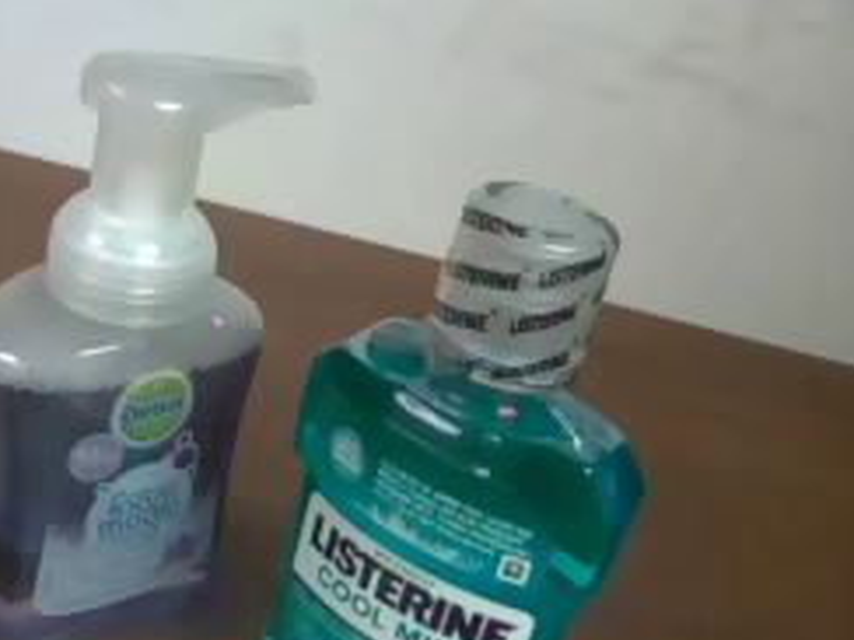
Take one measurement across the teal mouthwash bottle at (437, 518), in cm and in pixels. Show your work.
Actual size ≈ 6.9 cm
Endpoints: (302, 460), (597, 588)
Size in pixels = √((597 − 302)² + (588 − 460)²) = 322 px
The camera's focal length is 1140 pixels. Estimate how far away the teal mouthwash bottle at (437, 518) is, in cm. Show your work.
Distance = focal length × actual size / size in pixels = 1140 × 6.9 / 322 = 24.4 cm
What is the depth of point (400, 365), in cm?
23.9
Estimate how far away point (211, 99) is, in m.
0.27
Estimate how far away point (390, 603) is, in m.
0.25
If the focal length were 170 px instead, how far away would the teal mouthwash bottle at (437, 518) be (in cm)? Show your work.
Distance = focal length × actual size / size in pixels = 170 × 6.9 / 322 = 3.6 cm
